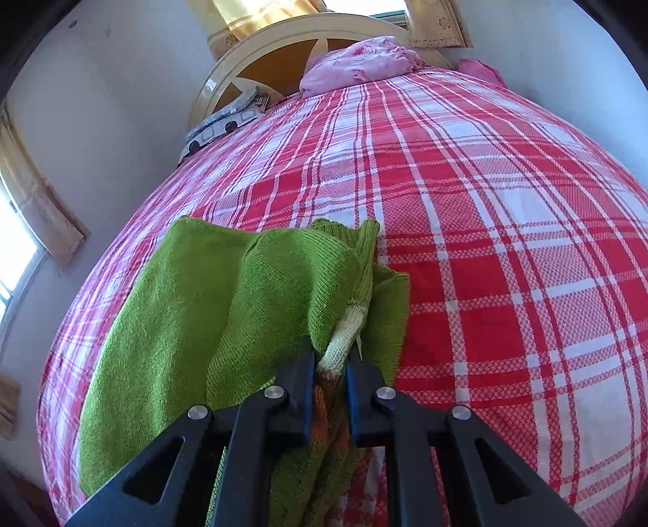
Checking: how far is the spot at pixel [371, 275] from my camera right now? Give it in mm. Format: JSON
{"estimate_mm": 135}
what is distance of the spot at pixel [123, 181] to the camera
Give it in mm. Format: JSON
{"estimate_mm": 1349}
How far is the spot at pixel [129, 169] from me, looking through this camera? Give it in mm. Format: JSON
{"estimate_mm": 1397}
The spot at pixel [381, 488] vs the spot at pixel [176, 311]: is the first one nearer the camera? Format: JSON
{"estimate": true}
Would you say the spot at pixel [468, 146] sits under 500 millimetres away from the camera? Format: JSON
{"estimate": true}
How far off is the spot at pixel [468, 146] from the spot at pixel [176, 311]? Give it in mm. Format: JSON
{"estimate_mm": 314}
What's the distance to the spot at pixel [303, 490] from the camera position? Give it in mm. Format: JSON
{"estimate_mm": 76}
